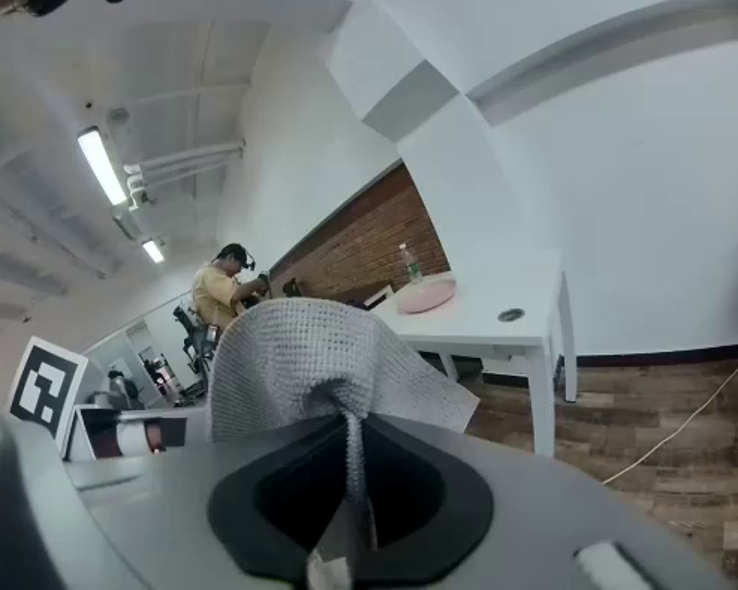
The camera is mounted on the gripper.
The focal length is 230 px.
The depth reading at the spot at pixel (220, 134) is 2.17 meters.
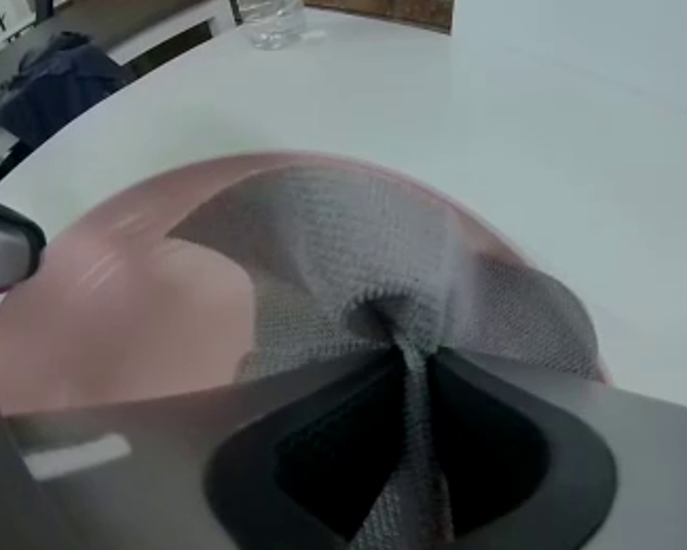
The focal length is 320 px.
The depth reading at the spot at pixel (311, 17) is 0.31 meters.
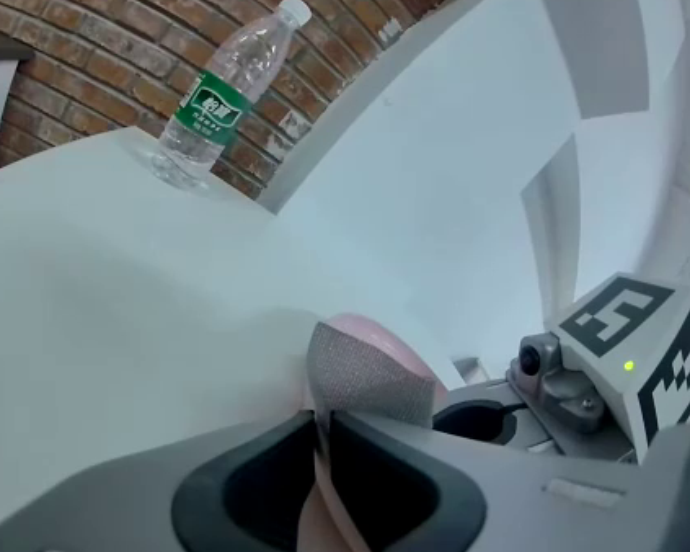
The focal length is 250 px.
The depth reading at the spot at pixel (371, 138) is 0.39 meters.
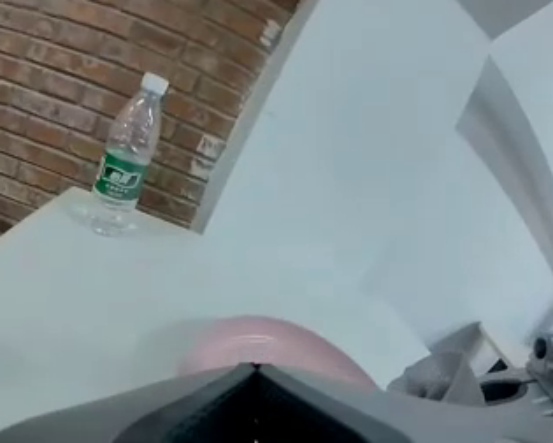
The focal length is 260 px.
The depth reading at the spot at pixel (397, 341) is 0.52 meters.
